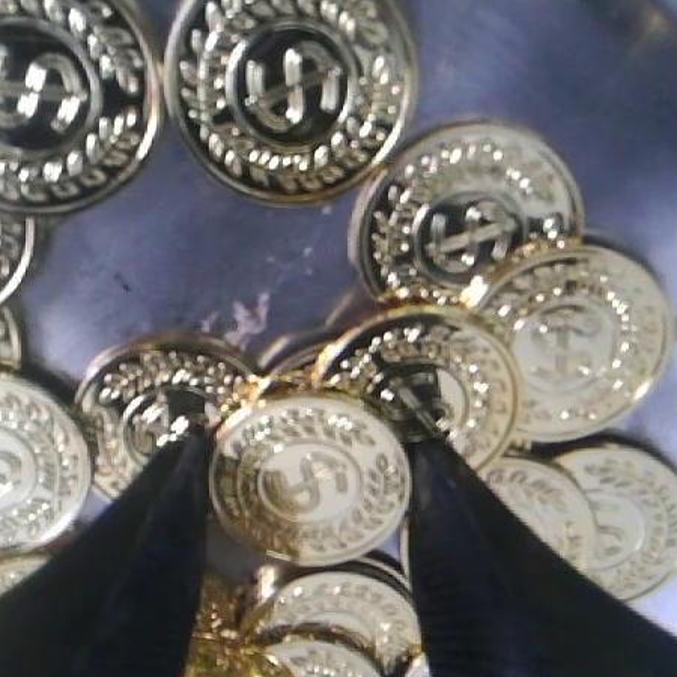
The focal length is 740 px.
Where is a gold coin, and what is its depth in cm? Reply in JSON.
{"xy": [579, 313], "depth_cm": 11.7}
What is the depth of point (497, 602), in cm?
7.5
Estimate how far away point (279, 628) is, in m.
0.14
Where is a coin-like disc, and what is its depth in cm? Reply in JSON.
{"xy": [309, 471], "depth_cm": 11.5}
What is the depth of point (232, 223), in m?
0.11
